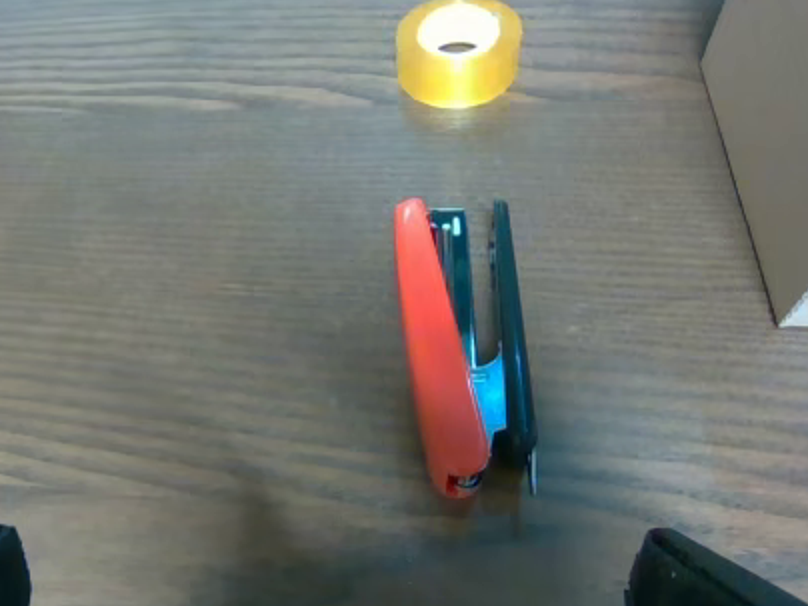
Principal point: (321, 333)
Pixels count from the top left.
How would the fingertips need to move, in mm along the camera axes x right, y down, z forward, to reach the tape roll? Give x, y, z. 61, -163, 181
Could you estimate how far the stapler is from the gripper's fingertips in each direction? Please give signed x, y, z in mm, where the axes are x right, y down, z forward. 42, -11, 82
